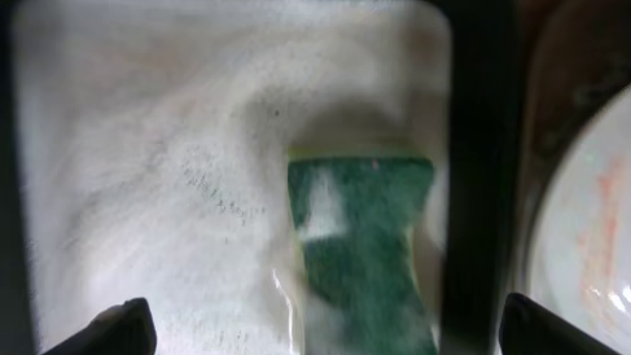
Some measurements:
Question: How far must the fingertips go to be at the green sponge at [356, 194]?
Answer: about 61 mm

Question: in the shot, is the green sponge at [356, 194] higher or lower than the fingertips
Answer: higher

